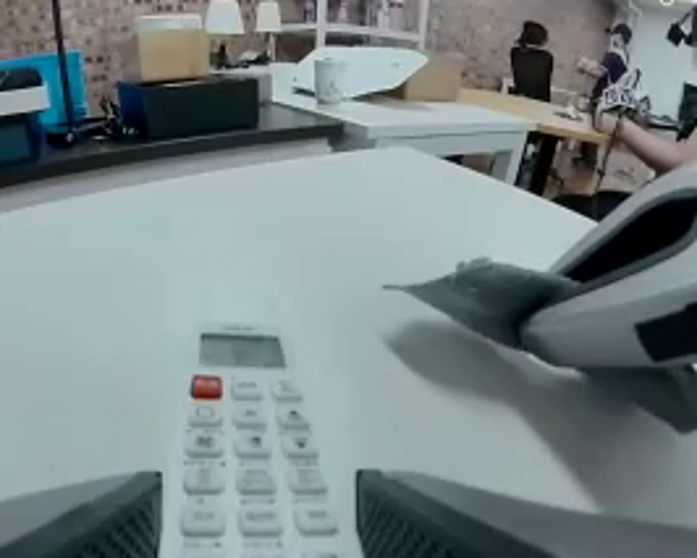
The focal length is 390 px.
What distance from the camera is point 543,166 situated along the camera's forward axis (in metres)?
1.724

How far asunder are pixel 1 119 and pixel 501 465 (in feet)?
2.080

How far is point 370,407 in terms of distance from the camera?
156 millimetres

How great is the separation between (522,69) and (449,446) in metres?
3.403

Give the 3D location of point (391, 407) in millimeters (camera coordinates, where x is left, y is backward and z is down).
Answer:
(-18, -157, 51)

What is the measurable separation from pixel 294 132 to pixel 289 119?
0.228 feet

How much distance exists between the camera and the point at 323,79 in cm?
75.3

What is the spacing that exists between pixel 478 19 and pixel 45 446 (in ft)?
15.515

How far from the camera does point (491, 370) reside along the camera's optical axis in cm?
18.4

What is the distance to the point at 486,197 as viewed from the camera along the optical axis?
0.400 m

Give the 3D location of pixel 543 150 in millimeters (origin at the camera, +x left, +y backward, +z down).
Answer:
(-872, -1698, -552)

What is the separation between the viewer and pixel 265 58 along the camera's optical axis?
222.5 centimetres

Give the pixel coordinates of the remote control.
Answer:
(252, 509)

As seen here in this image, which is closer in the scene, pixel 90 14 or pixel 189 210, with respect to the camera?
pixel 189 210

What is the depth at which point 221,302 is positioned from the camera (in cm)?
20.1

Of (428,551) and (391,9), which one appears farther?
(391,9)

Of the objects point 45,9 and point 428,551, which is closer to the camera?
point 428,551

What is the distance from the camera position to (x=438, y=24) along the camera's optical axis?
342.9 centimetres
